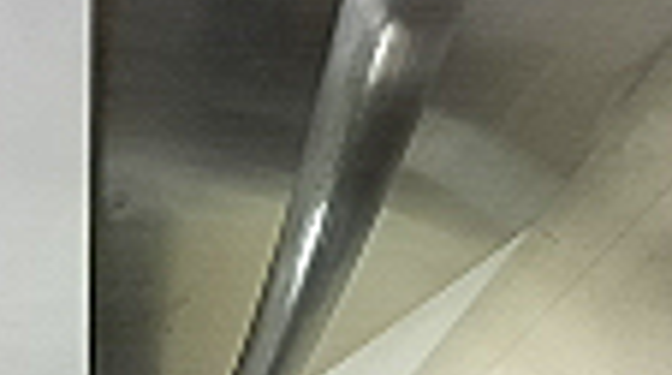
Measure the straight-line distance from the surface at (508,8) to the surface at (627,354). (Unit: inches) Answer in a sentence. They're about 33.1 inches apart.
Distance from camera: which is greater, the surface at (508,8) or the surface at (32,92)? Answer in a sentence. The surface at (508,8) is farther.
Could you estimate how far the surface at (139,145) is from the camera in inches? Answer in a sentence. I'd say 6.6 inches.
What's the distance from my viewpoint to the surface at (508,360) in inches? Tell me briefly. Maybe 42.5 inches.
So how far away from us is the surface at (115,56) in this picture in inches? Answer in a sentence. It's about 5.7 inches away.
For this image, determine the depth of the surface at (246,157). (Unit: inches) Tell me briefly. Roughly 7.9 inches from the viewpoint.
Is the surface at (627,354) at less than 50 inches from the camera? Yes.
